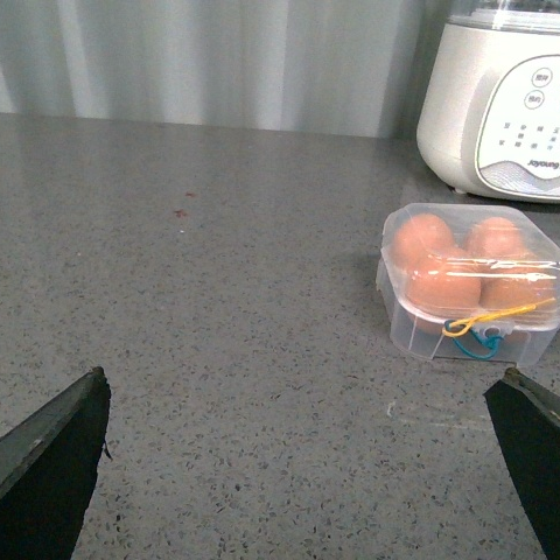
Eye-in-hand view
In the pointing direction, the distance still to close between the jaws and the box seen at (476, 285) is 150 millimeters.
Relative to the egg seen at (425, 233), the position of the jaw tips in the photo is lower.
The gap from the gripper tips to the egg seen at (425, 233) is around 213 millimeters.
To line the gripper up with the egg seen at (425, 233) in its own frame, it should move 95 millimeters to the right and 45 millimeters down.
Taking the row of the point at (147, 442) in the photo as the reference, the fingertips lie above it.
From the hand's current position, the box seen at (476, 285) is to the right.
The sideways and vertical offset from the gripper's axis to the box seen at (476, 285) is 115 millimeters to the right and 61 millimeters down.
